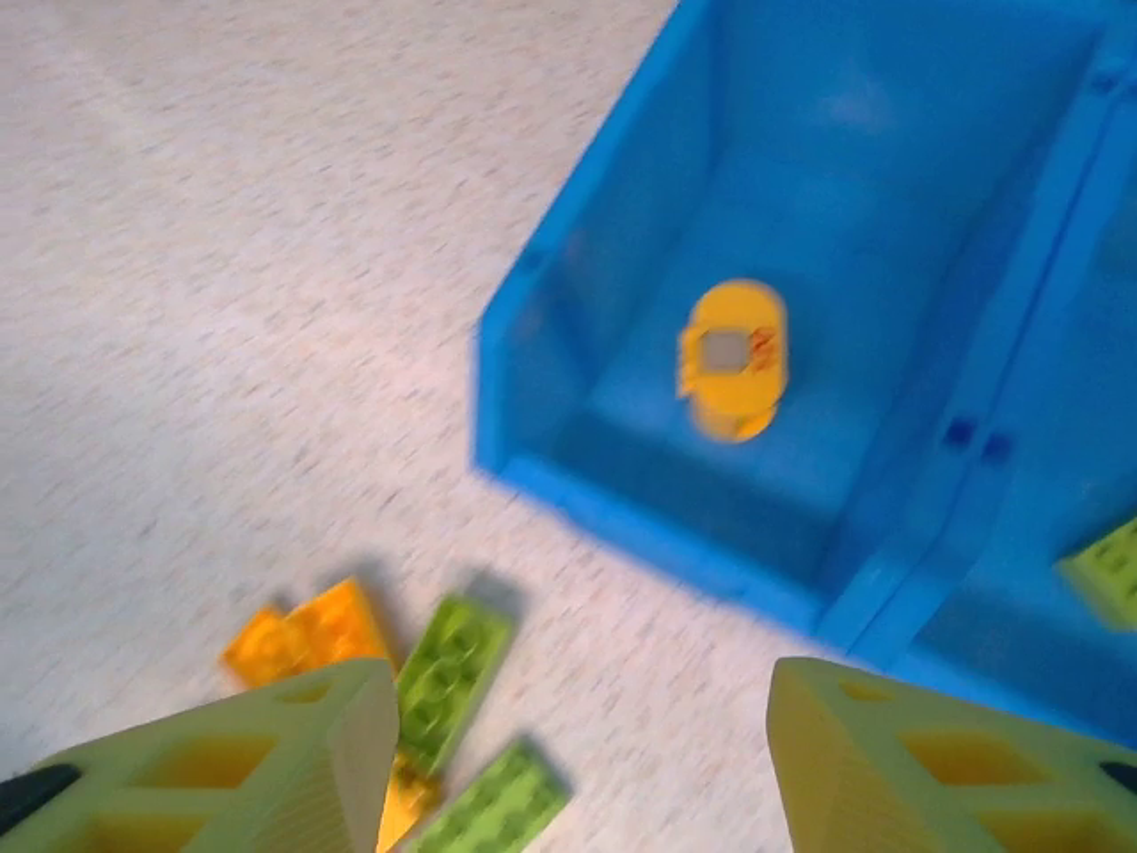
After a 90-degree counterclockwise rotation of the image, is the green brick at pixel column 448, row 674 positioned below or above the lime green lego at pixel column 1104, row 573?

below

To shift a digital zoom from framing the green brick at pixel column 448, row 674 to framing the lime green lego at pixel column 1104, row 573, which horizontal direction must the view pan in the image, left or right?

right

